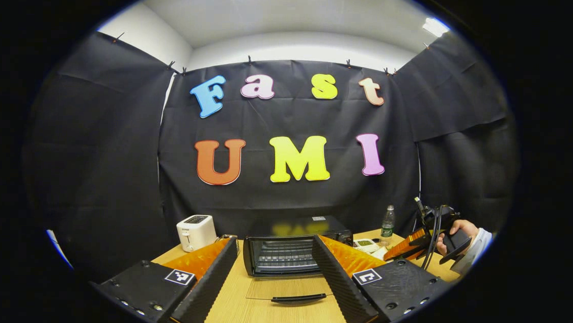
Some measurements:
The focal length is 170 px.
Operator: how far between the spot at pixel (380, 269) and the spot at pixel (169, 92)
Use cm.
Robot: 132.9cm
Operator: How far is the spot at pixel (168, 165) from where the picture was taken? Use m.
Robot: 0.771m
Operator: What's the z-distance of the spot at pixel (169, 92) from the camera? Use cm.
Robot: 83.4cm
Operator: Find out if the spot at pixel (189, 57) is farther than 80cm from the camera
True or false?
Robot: true
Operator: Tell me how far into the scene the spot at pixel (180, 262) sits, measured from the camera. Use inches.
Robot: 2.8in
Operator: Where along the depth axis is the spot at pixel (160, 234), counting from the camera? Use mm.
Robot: 635mm
